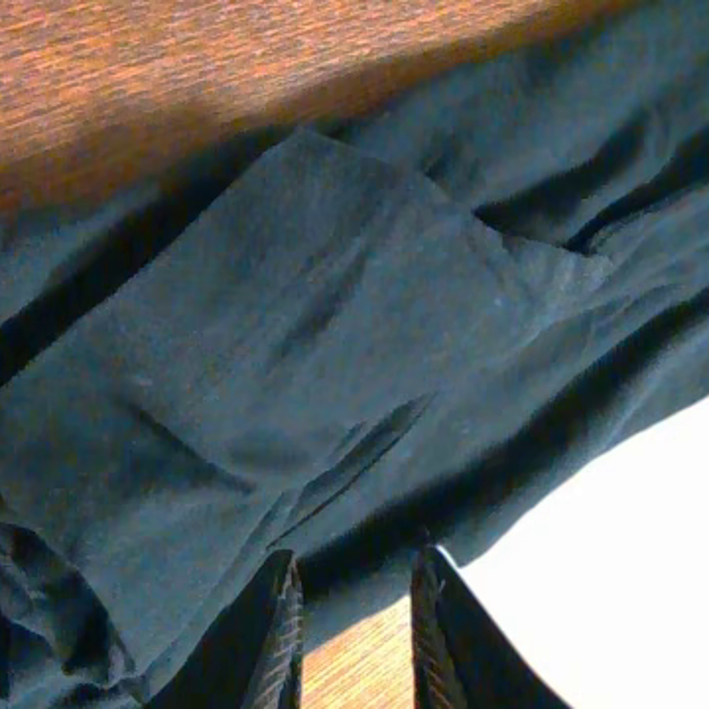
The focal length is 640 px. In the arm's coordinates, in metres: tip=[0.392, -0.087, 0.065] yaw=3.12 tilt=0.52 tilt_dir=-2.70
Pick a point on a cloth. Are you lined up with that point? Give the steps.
Cloth: pixel (306, 355)
Spot straight below the gripper: (223, 430)
Error right in the image ≈ 0.023 m
Error up in the image ≈ 0.016 m
Image right, in the arm's axes = (cos(yaw), sin(yaw)) = (cos(3.12), sin(3.12)) = (-1.000, 0.022)
Image up, in the arm's axes = (-sin(yaw), cos(yaw)) = (-0.022, -1.000)
Move = error right × image right + error up × image up = 0.023 × (-1.000, 0.022) + 0.016 × (-0.022, -1.000) = (-0.023, -0.015) m
Goal = tip + move = (0.392, -0.087) + (-0.023, -0.015) = (0.369, -0.102) m
Distance to move = √((-0.023)² + (-0.015)²) = 0.027 m
Lined up (within 0.02 m)? 0.027 ≥ 0.02, so no
